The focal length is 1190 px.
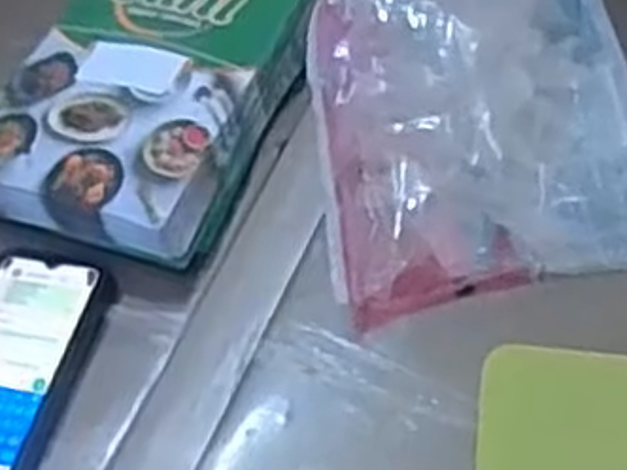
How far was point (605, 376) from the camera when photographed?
0.567 m

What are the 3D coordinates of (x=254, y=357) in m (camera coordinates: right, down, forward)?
(-0.030, 0.064, 0.632)

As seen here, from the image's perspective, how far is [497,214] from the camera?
642 mm

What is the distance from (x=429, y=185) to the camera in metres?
0.604

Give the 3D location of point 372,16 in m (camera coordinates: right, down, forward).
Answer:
(0.034, -0.122, 0.665)

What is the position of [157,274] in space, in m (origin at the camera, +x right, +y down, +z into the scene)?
(-0.099, 0.026, 0.786)

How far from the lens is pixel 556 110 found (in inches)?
26.40

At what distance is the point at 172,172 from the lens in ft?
2.442

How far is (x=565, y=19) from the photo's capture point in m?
0.695

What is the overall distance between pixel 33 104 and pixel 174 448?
0.924ft

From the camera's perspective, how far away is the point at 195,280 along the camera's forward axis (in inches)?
30.27

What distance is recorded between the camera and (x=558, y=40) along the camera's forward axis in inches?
27.13

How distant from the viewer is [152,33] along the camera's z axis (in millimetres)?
822
